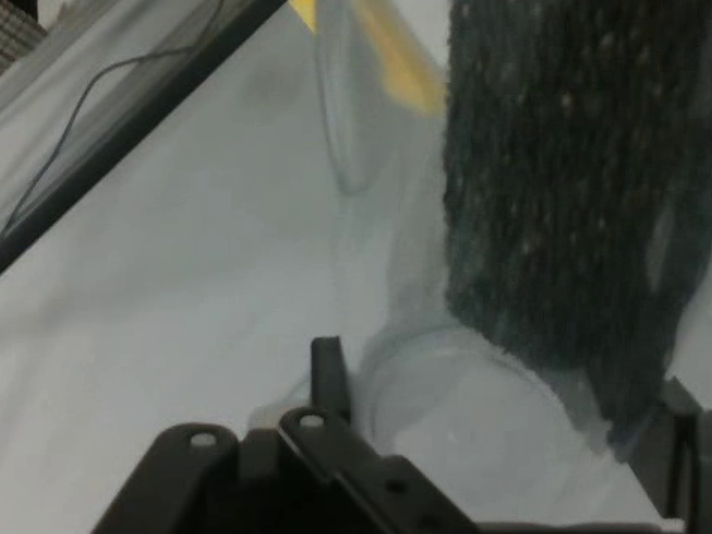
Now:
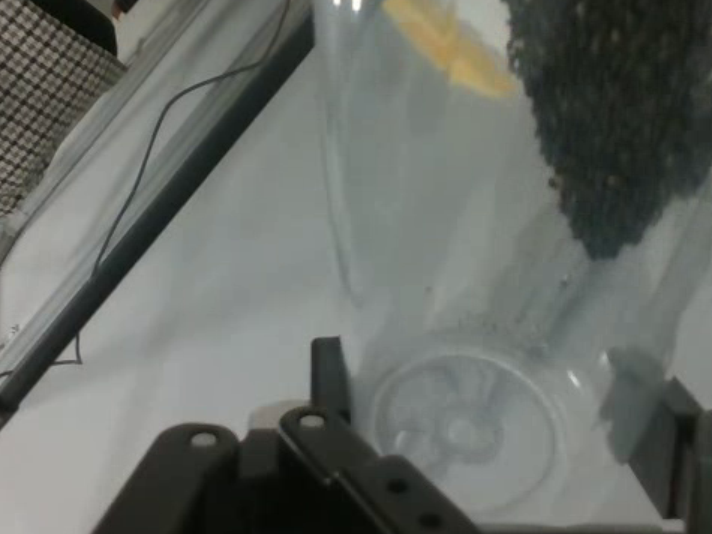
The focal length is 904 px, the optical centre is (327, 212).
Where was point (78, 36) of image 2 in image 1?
[2, 0]
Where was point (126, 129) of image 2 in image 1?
[35, 104]
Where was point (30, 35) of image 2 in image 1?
out of view
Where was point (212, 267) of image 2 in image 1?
[114, 249]
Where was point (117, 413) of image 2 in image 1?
[3, 387]
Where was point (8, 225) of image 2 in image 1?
out of view
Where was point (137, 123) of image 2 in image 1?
[47, 99]
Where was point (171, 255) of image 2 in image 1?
[73, 234]
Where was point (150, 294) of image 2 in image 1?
[48, 271]
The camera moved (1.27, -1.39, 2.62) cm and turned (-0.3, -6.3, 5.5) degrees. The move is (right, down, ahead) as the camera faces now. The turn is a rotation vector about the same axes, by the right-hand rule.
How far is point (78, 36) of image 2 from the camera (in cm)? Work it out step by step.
Match in image 1: (2, 0)
Lens distortion: small
Corrected for the turn = (2, 0) rotated by (0.3, 6.3, -5.5) degrees = (92, 29)
Shift in x = 92 − 78 = 14 px
Pixels from centre = 92 − 327 = -235 px
Depth = (focal length × move right − pixels from centre × move ahead) ÷ shift = (904 × 1.27 − (-235) × 2.62) ÷ 14 = (1148.08 − (-615.7)) ÷ 14 = 1763.78 ÷ 14 = 126.0 cm
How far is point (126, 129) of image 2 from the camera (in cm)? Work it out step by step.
Match in image 1: (35, 104)
Lens distortion: small
Corrected for the turn = (35, 104) rotated by (0.3, 6.3, -5.5) degrees = (132, 125)
Shift in x = 132 − 126 = 6 px, too small to triangulate
Depth by eye ≈ 215.8 cm
